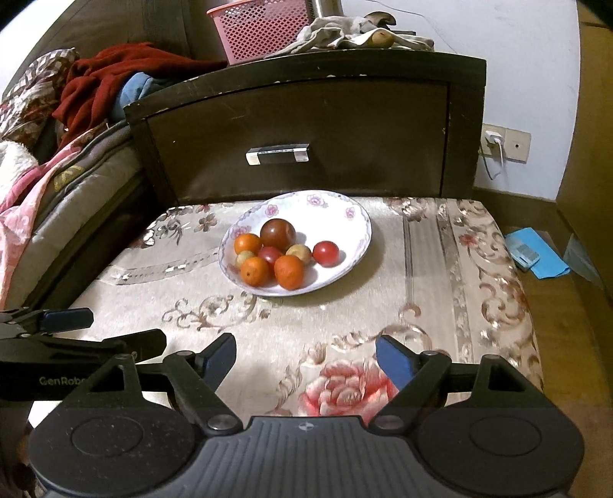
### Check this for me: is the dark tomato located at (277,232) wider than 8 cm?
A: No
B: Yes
A: No

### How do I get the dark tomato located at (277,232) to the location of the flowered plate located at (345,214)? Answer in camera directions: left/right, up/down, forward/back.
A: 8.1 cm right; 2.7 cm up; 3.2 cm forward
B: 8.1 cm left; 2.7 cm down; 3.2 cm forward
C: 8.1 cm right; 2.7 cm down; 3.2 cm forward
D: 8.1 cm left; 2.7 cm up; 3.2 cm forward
A: 8.1 cm right; 2.7 cm up; 3.2 cm forward

